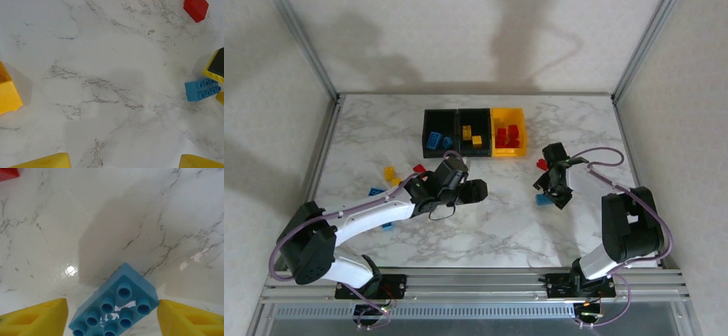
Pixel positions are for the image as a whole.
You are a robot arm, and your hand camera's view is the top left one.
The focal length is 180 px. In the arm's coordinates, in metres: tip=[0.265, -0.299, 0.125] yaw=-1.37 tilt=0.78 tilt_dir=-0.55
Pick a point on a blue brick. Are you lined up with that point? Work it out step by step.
Blue brick: at (201, 89)
Spot straight below the gripper: (65, 137)
Error right in the image ≈ 0.204 m
Error up in the image ≈ 0.063 m
Image right, in the arm's axes = (cos(yaw), sin(yaw)) = (cos(-1.37), sin(-1.37)) = (0.199, -0.980)
Image up, in the arm's axes = (-sin(yaw), cos(yaw)) = (0.980, 0.199)
Move = error right · image right + error up · image up = 0.204 · (0.199, -0.980) + 0.063 · (0.980, 0.199) = (0.102, -0.187) m
Goal = tip + move = (0.265, -0.299) + (0.102, -0.187) = (0.367, -0.486) m
Length of the move = √(0.102² + (-0.187)²) = 0.213 m
Lined up (within 0.02 m)? 0.213 ≥ 0.02, so no
